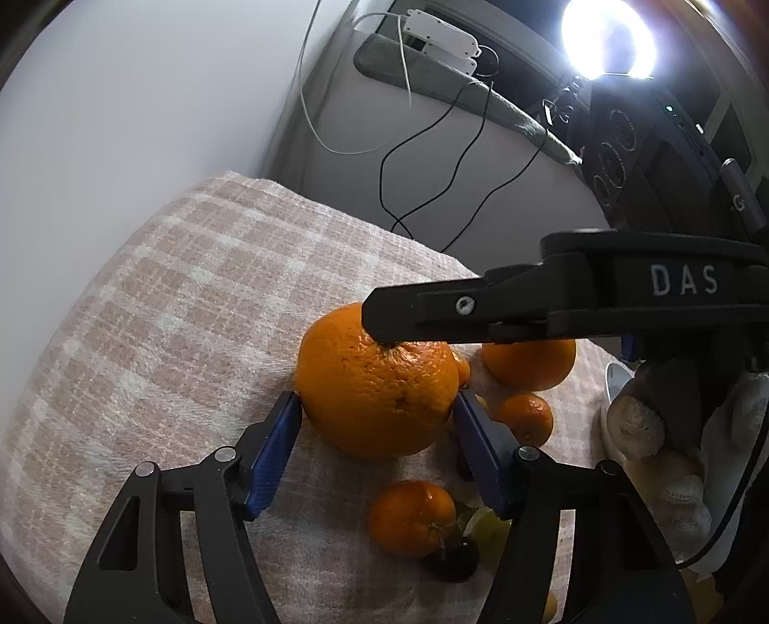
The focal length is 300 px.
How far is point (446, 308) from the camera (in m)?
0.074
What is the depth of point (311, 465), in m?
0.124
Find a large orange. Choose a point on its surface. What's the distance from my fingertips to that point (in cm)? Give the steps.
Where the fingertips would meet: pixel (378, 396), depth ≈ 13.1 cm
Large orange: pixel (380, 402), depth ≈ 9.6 cm
Forward = object depth − fingertip depth = 9.6 − 13.1 = -3.5 cm
Right of the fingertips ≈ 0.1 cm
Down from the fingertips ≈ -0.7 cm
Distance = √(forward² + right² + down²) = √((-3.5)² + 0.1² + (-0.7)²) = 3.6 cm
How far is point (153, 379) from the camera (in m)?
0.112
